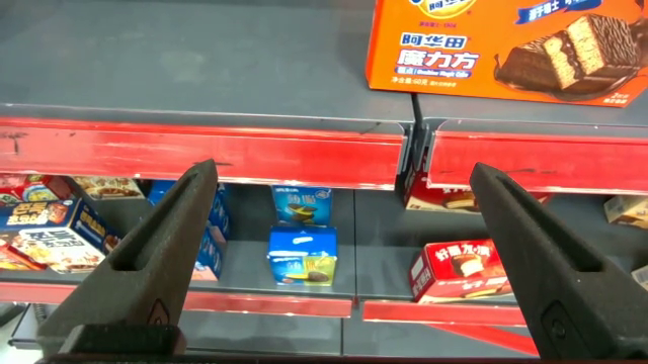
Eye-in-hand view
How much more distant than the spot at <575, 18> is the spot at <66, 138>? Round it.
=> Approx. 4 cm.
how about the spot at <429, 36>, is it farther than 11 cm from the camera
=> Yes.
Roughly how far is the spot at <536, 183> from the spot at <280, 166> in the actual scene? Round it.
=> Approx. 18 cm.
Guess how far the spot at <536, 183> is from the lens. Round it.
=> Approx. 23 cm.
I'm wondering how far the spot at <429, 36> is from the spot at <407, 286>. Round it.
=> Approx. 47 cm.
